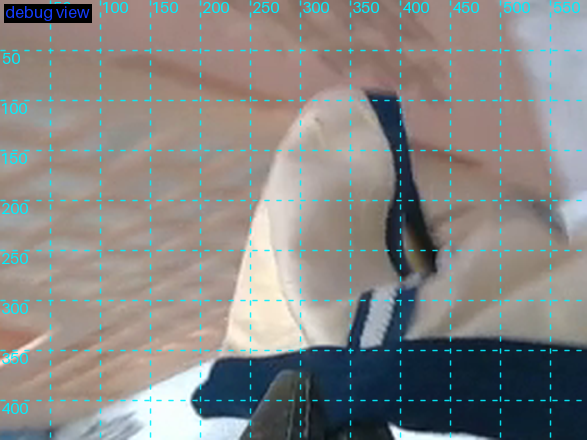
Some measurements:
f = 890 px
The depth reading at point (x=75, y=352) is 13.9 inches.
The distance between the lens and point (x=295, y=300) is 6.4 inches.
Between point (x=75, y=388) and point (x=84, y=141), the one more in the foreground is point (x=84, y=141).
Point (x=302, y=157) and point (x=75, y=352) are 8.0 inches apart.
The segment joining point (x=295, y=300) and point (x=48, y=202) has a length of 3.4 inches.
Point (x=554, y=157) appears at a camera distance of 11.2 inches.
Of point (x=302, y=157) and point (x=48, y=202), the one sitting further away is point (x=48, y=202).
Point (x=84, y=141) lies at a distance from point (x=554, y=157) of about 6.2 inches.
